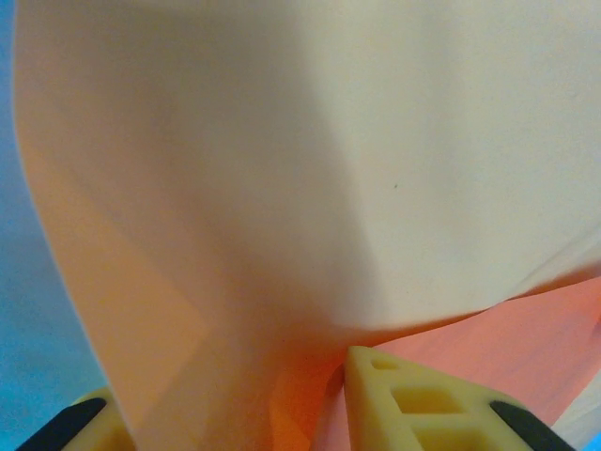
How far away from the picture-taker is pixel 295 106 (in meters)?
0.066

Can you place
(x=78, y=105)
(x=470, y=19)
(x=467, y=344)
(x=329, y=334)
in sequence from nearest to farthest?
(x=78, y=105), (x=470, y=19), (x=329, y=334), (x=467, y=344)

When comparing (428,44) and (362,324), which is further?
(362,324)

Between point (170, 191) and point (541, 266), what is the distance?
13.7cm

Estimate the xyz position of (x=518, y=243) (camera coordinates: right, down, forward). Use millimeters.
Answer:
(75, 5, 122)

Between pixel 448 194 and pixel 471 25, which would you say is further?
pixel 448 194

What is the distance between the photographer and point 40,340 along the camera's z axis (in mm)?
67

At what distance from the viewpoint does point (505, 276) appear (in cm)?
12.7

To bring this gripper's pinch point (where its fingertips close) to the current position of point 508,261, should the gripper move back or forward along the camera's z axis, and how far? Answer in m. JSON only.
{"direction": "forward", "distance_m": 0.030}

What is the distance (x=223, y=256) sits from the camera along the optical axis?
0.072m

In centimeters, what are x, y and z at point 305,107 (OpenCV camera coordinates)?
(0.2, -2.2, 6.7)

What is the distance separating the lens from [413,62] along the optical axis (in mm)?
72

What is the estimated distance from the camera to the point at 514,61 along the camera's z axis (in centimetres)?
8.6

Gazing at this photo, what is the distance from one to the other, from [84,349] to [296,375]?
4.9cm

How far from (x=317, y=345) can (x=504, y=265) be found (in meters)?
0.073

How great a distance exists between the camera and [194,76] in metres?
0.056

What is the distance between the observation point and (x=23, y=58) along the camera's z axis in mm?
49

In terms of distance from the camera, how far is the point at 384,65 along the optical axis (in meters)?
0.070

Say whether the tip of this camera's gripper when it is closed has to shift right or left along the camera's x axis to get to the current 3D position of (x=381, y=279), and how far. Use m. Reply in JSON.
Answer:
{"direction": "right", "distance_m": 0.022}

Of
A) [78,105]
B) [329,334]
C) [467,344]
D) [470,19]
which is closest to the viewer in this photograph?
[78,105]

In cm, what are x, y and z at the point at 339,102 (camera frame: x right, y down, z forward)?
(0.8, -2.4, 6.9)

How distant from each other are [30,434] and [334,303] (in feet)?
0.241

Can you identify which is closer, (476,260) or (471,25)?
(471,25)

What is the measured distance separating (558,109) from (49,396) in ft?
0.470

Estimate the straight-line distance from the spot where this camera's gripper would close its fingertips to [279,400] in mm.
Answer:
11

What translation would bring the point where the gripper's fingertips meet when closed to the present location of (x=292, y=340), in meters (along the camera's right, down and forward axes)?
(-0.001, -0.007, -0.005)

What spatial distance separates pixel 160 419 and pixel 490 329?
12.2 centimetres
